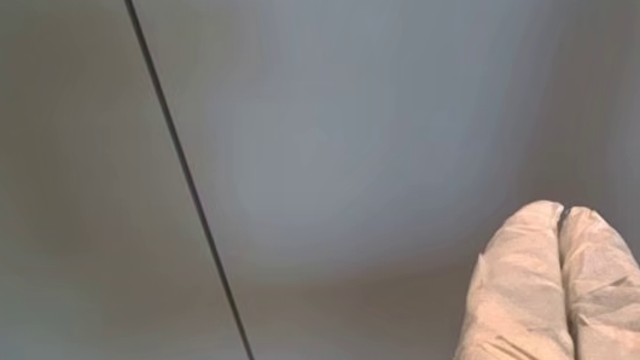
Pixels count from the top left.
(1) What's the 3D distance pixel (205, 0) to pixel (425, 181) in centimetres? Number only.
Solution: 21
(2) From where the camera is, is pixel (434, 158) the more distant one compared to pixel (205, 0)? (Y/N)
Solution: Y.
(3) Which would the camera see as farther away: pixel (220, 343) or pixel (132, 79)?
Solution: pixel (220, 343)
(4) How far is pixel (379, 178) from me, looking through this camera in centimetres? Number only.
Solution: 63
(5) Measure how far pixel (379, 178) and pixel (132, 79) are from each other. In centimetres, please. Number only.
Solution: 19
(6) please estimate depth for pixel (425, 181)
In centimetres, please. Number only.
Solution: 63
